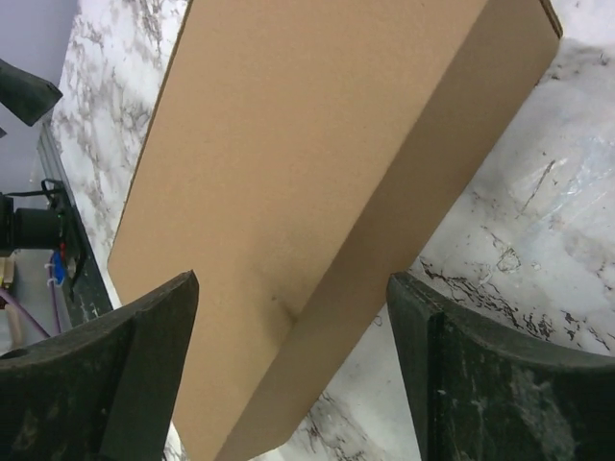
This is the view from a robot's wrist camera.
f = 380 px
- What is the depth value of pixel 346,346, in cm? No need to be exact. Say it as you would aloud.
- Twenty centimetres
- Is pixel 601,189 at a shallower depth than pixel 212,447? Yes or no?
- Yes
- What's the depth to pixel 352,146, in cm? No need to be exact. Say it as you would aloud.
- Fourteen centimetres
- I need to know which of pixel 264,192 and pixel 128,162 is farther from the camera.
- Pixel 128,162
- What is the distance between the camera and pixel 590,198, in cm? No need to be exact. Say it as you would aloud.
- Fourteen centimetres
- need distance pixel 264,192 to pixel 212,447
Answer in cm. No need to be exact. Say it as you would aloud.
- Thirteen centimetres
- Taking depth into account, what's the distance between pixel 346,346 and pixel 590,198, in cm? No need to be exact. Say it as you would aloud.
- Thirteen centimetres
